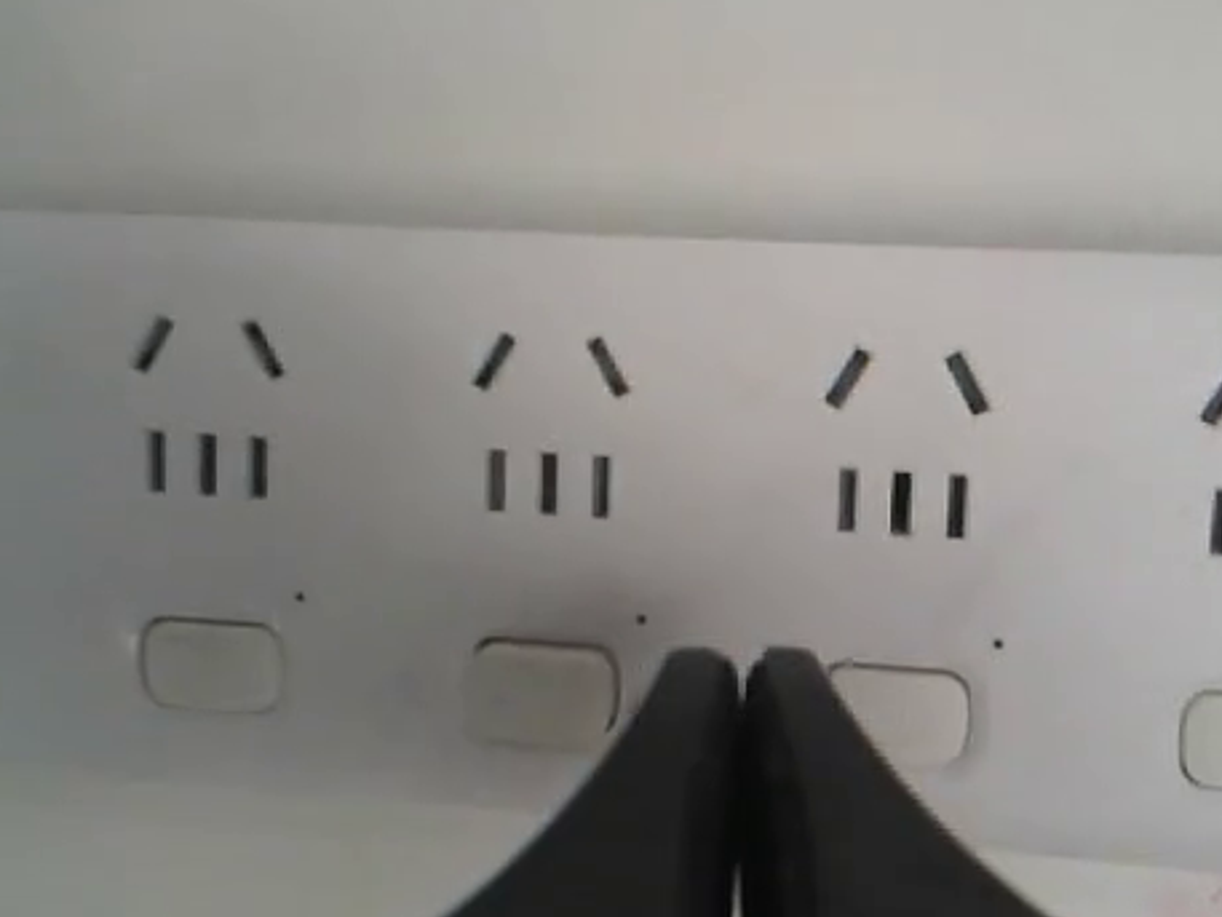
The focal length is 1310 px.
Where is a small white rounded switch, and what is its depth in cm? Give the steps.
Position in the image: (541, 691)
Opposite edges: (467, 689), (622, 702)
Span in pixels = sqrt((622 - 467)**2 + (702 - 689)**2) = 156 px
Real span ~ 1.9 cm
Depth = focal length * real span / span in pixels = 1310 * 1.9 / 156 = 16.0 cm
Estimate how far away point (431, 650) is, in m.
0.164
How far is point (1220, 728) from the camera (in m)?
0.156
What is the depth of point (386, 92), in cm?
16.8
